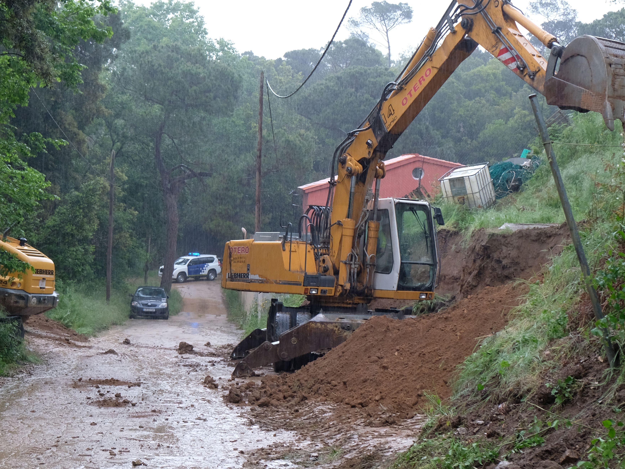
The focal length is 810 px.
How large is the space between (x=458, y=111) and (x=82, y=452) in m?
51.7

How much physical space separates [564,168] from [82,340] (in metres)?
15.8

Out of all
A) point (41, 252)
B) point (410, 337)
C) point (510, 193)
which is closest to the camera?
point (410, 337)

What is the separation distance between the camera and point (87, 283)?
39237 mm

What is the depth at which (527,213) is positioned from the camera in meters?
17.7

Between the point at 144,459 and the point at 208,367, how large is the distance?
9662 millimetres

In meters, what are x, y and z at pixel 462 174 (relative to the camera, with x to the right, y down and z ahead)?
(4.39, -1.75, 23.65)

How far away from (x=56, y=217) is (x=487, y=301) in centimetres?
2757

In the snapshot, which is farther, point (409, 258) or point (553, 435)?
point (409, 258)

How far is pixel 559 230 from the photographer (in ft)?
50.3

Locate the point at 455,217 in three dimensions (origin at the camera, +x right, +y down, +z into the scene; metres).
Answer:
(3.84, -0.45, 21.68)

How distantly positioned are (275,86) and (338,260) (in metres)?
50.9

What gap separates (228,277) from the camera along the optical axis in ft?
56.5

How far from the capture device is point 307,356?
46.2 feet

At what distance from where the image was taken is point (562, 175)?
1612cm

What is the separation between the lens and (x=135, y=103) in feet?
156

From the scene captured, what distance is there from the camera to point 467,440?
644 centimetres

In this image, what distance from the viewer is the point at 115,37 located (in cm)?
4101

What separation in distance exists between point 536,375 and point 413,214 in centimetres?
811

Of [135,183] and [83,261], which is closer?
[83,261]

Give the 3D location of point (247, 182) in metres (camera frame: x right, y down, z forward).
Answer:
(-4.32, -3.44, 53.76)

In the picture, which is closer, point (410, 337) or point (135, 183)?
point (410, 337)

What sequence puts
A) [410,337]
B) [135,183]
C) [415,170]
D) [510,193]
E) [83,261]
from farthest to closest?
[135,183], [83,261], [510,193], [415,170], [410,337]
